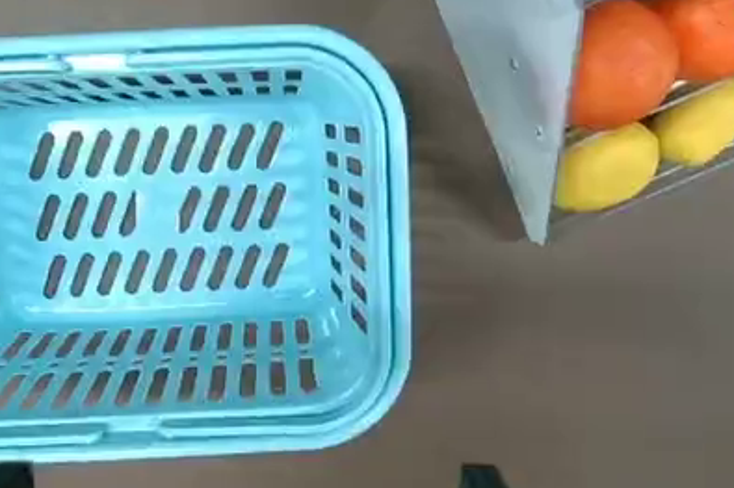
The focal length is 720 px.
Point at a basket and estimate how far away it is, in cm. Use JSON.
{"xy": [101, 253], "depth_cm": 56.8}
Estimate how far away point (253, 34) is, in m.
0.370
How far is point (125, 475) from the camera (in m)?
0.601
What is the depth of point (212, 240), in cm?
56.8
